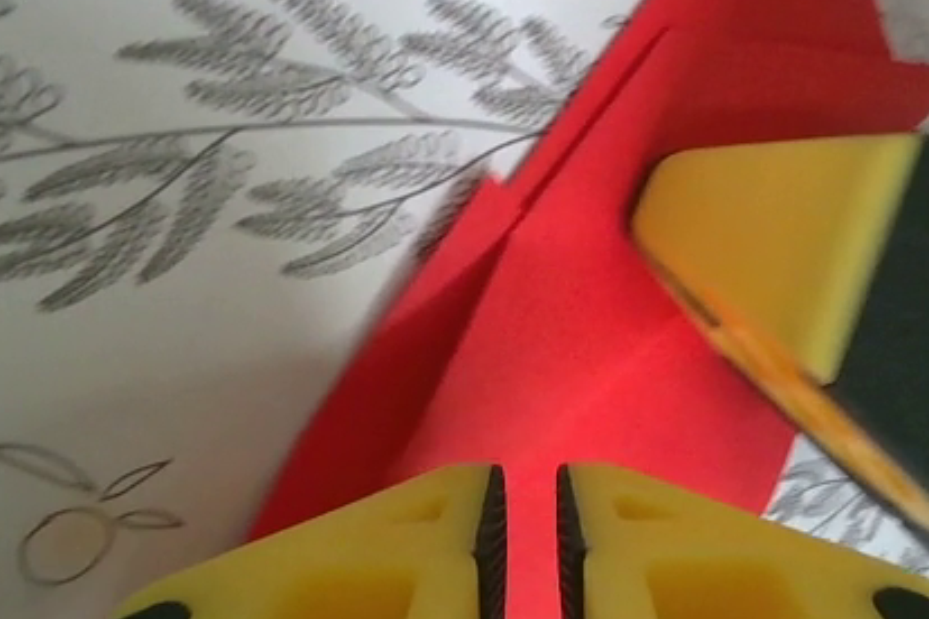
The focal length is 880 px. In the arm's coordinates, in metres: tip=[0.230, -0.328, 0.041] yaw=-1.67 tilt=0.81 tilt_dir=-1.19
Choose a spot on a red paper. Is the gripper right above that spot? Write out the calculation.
Red paper: at (535, 348)
Going straight down, the gripper lands at: (392, 432)
Gap right in the image ≈ 0.025 m
Gap up in the image ≈ 0.007 m
Image right, in the arm's axes = (cos(yaw), sin(yaw)) = (cos(-1.67), sin(-1.67)) = (-0.099, -0.995)
Image up, in the arm's axes = (-sin(yaw), cos(yaw)) = (0.995, -0.099)
Move = gap right × image right + gap up × image up = 0.025 × (-0.099, -0.995) + 0.007 × (0.995, -0.099) = (0.004, -0.026) m
Goal = tip + move = (0.230, -0.328) + (0.004, -0.026) = (0.234, -0.354) m
Distance to move = √(0.004² + (-0.026)²) = 0.026 m
Lined up (within 0.02 m)? 0.026 ≥ 0.02, so no
